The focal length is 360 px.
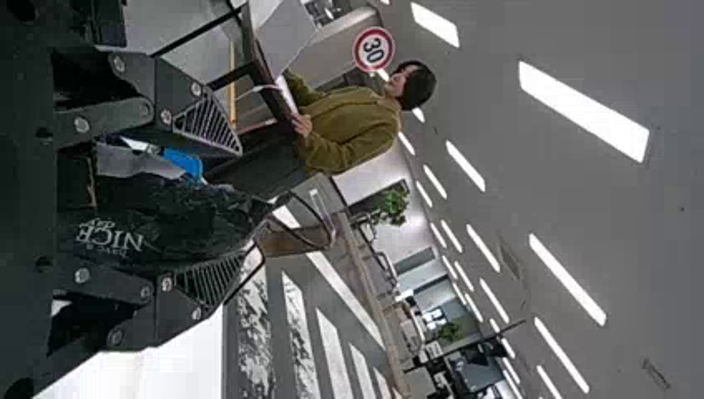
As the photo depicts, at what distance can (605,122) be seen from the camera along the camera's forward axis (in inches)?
93.78

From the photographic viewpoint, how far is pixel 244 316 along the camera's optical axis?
7.660 feet

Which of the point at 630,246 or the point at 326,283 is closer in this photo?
the point at 630,246

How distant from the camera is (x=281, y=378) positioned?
2.412 metres

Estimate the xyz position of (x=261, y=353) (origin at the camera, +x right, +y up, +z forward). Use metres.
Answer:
(-0.620, -1.003, 2.317)

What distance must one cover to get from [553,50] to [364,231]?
650.0cm

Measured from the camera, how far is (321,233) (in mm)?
2286

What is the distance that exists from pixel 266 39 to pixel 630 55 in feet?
6.707

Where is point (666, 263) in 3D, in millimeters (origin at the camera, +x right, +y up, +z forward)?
(2176, -462, 2516)

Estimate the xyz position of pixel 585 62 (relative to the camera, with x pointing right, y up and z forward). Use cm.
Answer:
(154.4, 92.0, 242.4)

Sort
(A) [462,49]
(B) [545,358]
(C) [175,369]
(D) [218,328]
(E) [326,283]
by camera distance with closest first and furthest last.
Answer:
(C) [175,369] < (D) [218,328] < (A) [462,49] < (E) [326,283] < (B) [545,358]

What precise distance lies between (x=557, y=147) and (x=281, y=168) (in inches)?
106.37

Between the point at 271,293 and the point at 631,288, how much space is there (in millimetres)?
3053

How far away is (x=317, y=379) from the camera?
2.772 metres

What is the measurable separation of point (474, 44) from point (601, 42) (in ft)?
5.935

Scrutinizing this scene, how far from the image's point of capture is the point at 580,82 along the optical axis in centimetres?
254.6

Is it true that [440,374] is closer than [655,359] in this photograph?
No

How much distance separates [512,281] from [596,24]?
4.799m

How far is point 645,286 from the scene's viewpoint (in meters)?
2.881

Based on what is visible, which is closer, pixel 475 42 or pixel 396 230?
pixel 475 42

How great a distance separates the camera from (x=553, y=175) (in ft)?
11.455

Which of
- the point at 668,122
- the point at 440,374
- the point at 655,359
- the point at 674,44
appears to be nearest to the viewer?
the point at 674,44

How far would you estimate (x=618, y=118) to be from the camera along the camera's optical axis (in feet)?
7.408
